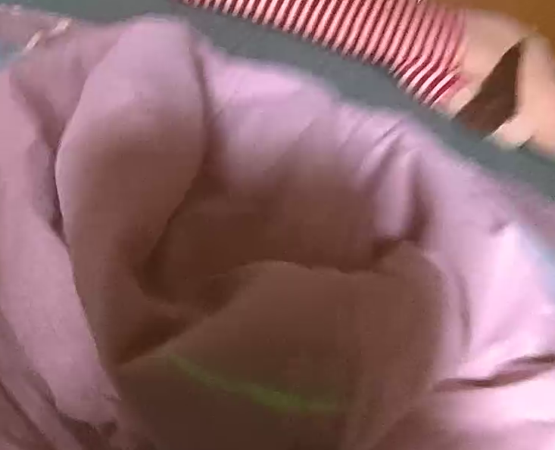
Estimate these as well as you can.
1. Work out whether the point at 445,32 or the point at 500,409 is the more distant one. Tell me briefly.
Probably the point at 445,32.
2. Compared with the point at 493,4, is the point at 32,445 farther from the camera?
no
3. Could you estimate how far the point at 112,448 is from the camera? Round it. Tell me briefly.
The depth is 12 centimeters.
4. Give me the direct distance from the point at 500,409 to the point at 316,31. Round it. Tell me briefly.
My estimate is 76 centimeters.
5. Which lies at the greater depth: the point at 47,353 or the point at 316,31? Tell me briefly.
The point at 316,31 sits farther back.
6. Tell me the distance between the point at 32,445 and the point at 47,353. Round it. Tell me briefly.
Approximately 3 centimeters.
